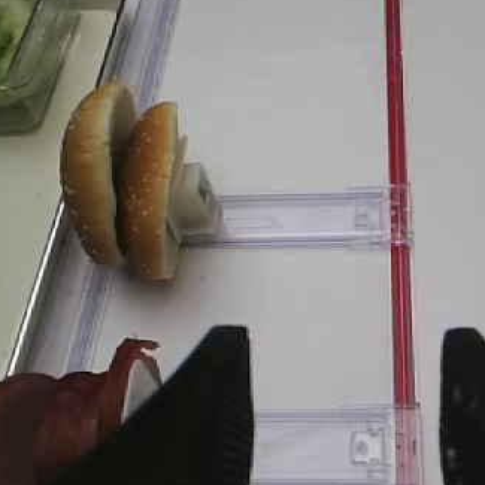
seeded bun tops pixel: 123,203
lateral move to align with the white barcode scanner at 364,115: Can't see any white barcode scanner.
